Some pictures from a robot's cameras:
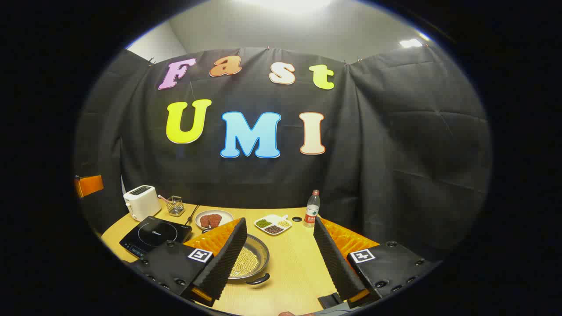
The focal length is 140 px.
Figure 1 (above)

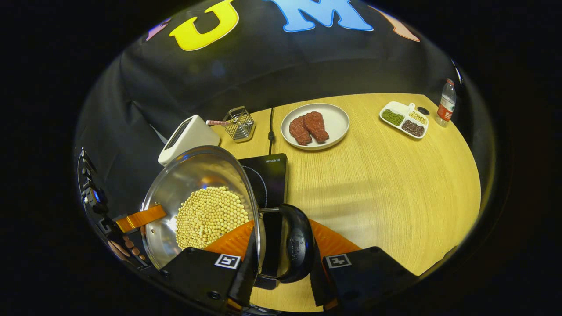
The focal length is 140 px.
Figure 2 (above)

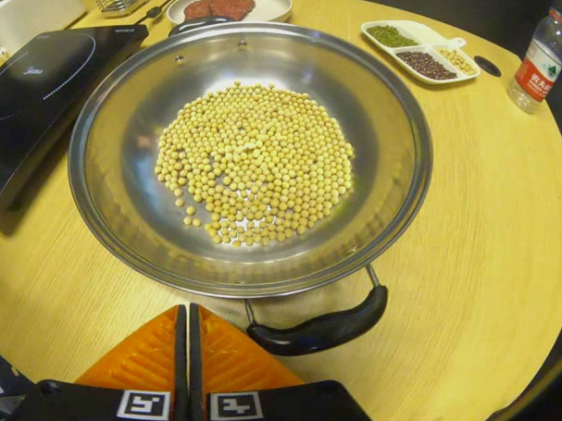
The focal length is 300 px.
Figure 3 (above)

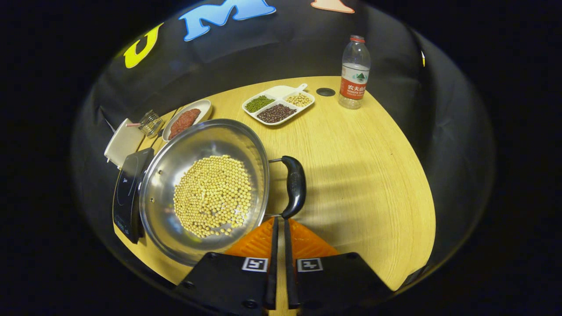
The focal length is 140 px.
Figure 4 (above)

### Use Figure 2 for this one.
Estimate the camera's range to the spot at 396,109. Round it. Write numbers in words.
thirteen inches

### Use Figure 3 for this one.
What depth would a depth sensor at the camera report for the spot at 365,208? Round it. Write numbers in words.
nine inches

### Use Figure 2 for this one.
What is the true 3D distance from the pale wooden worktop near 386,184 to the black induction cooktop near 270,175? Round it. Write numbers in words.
ten inches

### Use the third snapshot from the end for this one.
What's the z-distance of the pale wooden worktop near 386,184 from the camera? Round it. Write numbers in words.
nine inches

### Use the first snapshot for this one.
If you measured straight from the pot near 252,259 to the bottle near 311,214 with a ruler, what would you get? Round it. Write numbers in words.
fourteen inches

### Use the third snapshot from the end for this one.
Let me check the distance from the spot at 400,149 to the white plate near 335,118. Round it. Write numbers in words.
nine inches

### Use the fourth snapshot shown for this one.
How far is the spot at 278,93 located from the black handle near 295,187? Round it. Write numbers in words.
twelve inches

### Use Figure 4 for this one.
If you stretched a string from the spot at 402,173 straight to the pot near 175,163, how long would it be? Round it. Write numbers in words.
eighteen inches

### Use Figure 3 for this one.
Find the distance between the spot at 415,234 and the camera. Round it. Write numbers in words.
ten inches

